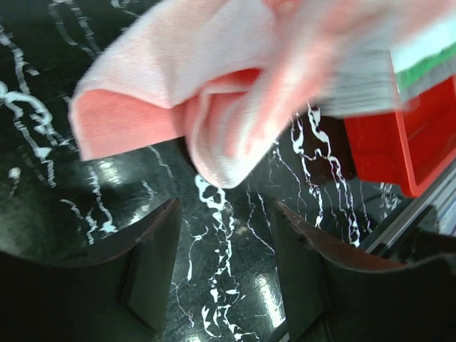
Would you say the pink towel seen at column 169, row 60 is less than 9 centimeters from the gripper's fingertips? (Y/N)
N
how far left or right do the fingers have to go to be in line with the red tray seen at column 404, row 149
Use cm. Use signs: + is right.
+19.7
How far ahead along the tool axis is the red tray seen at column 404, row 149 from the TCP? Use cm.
14.0
